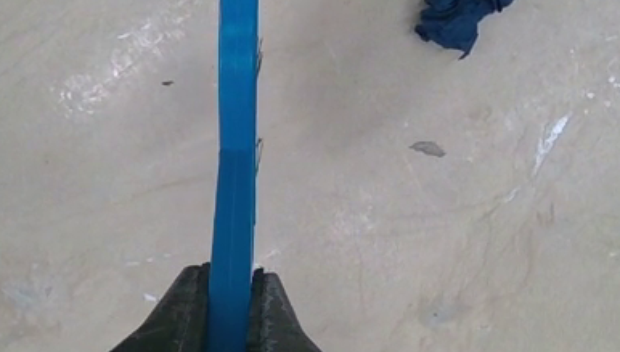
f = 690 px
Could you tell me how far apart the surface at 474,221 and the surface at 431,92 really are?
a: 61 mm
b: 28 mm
a
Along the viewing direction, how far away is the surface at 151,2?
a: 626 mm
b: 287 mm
b
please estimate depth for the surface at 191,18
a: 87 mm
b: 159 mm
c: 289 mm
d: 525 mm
c
